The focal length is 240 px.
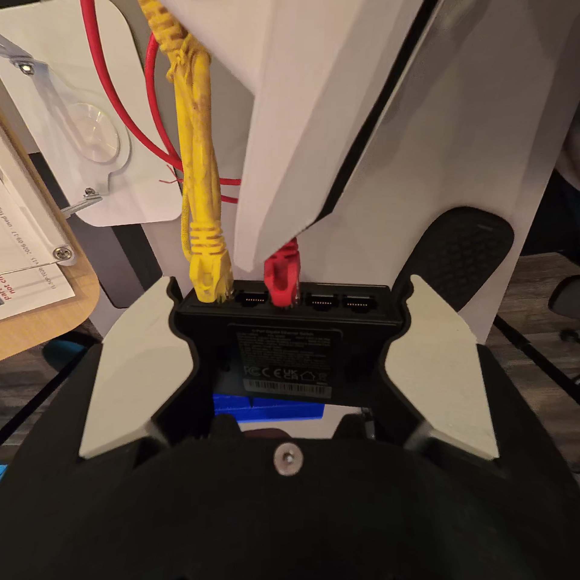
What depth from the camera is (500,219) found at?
1.113 feet

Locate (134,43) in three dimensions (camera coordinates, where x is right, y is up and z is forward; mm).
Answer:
(-168, 265, 262)

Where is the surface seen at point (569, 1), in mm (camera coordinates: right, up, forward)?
(275, 284, 239)

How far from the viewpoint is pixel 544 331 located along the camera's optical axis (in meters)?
1.397

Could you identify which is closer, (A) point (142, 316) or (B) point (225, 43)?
(B) point (225, 43)

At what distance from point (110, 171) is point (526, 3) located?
49.8cm

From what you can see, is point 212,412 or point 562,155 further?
point 562,155

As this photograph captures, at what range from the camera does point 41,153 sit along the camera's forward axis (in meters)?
0.323

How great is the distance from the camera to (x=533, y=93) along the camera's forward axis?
27.7cm

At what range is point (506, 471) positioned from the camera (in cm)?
5.1

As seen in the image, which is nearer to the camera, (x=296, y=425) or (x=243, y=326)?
(x=243, y=326)

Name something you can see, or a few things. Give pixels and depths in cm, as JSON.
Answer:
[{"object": "wooden board", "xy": [83, 302], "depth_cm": 23.9}, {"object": "white plate", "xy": [94, 125], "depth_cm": 29.5}, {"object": "black switch", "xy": [288, 351], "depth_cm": 9.6}]

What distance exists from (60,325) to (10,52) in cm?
27.4

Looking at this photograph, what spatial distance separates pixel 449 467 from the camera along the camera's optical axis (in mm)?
51

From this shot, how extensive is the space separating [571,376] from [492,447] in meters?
2.427

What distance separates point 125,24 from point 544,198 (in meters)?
0.594

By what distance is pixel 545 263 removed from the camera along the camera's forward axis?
1180mm

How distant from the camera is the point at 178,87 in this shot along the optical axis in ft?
0.255
